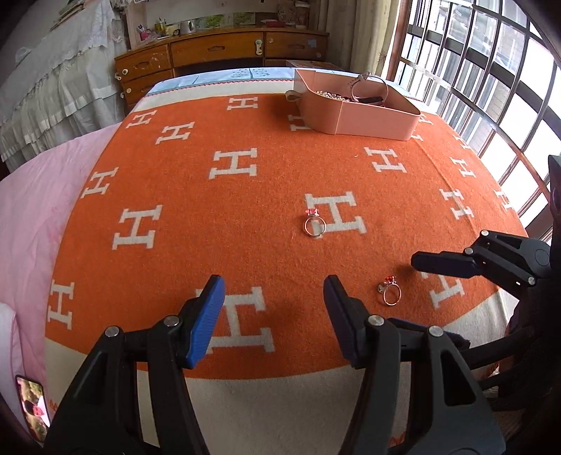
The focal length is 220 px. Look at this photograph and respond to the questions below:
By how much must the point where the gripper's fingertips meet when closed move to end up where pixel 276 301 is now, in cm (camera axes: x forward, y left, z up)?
(0.4, -0.2, -1.9)

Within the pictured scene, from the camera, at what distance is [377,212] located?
17.9 cm

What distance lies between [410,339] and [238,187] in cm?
17.3

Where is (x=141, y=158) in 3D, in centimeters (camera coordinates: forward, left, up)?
(21.8, 16.1, 7.5)

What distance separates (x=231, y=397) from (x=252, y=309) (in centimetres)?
6.2

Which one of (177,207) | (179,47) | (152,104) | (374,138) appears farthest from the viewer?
(179,47)

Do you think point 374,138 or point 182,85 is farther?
point 182,85

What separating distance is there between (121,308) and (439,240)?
0.281 m

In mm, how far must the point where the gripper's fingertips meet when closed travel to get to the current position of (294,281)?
20

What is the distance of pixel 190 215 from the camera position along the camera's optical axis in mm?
172

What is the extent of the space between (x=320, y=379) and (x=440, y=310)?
112 millimetres

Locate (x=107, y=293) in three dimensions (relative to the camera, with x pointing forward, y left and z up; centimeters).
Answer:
(12.7, 13.4, -5.9)

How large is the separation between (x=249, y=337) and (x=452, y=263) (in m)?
0.153

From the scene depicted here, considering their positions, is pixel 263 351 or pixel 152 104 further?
pixel 152 104

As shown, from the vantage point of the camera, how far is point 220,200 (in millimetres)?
182

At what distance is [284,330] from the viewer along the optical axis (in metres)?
0.123

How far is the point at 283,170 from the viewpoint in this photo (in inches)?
8.07

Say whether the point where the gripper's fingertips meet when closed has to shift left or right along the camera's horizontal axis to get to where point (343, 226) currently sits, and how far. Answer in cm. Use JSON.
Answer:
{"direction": "right", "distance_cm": 5.6}

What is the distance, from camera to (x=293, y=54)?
91.3 cm

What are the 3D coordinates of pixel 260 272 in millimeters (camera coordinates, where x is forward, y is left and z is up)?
(146, 10, -37)

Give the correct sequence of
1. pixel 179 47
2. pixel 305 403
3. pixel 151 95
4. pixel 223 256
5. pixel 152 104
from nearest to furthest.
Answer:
pixel 305 403 → pixel 223 256 → pixel 152 104 → pixel 151 95 → pixel 179 47

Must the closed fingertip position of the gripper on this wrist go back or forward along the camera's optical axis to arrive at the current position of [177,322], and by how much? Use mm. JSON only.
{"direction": "back", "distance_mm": 58}

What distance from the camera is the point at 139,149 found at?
22.9 cm

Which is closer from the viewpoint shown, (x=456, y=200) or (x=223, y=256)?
(x=223, y=256)

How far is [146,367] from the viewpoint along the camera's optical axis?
0.100 meters

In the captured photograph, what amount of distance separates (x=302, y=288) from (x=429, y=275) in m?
0.112

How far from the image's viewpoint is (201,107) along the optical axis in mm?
290
